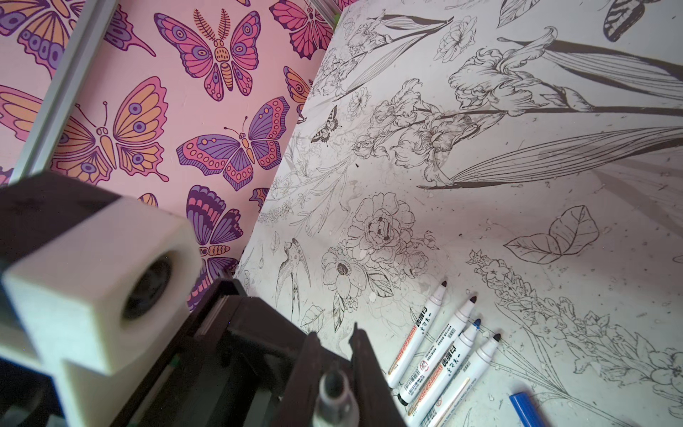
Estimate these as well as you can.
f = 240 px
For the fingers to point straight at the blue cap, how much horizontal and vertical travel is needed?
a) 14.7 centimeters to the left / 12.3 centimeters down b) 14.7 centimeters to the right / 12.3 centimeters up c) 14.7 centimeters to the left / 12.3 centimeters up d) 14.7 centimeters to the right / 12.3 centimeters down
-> d)
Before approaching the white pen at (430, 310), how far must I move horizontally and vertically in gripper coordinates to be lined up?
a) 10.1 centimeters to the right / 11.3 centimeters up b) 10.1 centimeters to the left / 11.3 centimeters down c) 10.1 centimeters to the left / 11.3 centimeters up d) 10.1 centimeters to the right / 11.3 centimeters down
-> d)
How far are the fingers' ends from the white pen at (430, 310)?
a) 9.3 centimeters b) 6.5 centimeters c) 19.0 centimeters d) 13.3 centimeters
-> c)
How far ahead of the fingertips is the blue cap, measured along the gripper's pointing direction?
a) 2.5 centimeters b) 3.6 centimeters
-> b)
